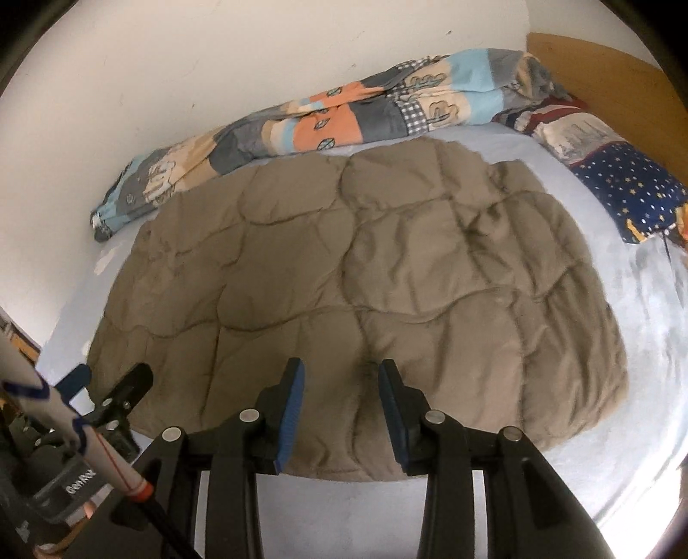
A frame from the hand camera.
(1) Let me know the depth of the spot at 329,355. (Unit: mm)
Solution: 150 millimetres
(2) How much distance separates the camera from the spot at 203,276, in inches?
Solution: 7.7 inches
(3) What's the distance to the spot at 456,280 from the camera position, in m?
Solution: 0.154 metres
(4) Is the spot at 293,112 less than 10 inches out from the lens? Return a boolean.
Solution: false
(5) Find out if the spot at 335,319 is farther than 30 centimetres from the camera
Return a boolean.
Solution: false
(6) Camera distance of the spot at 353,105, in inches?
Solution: 23.1 inches
